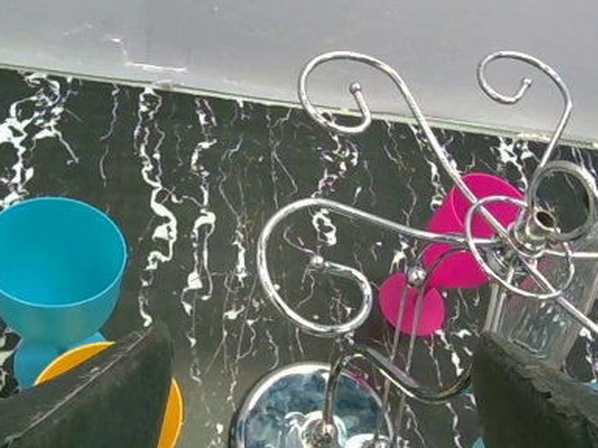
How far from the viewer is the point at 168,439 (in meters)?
0.342

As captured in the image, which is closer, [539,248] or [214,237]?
[539,248]

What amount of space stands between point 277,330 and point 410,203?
0.803 ft

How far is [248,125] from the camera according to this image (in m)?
0.722

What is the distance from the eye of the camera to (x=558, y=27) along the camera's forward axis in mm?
752

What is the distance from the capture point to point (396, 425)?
0.543 metres

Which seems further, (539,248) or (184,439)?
(184,439)

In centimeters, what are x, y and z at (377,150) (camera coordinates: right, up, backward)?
(9.7, 9.0, -75.8)

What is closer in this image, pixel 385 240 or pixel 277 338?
pixel 277 338

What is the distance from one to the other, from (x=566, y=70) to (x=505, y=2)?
0.527 ft

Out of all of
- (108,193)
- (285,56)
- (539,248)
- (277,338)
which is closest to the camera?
(539,248)

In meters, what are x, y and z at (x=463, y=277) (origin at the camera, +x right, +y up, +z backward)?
(0.145, -0.048, -0.531)

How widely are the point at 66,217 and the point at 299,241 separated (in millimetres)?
280

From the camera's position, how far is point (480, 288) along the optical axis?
2.212 feet

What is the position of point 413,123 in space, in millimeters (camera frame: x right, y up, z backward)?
(154, 134, -822)

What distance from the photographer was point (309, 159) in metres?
0.716

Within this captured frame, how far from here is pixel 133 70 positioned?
0.717 metres

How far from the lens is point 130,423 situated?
0.119 meters

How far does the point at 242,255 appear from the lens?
2.015 feet

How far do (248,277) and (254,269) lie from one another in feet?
0.037

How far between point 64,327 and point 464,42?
58.6 centimetres

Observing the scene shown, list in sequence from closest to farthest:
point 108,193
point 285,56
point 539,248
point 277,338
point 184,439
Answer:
point 539,248, point 184,439, point 277,338, point 108,193, point 285,56

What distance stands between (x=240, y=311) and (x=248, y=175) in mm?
170
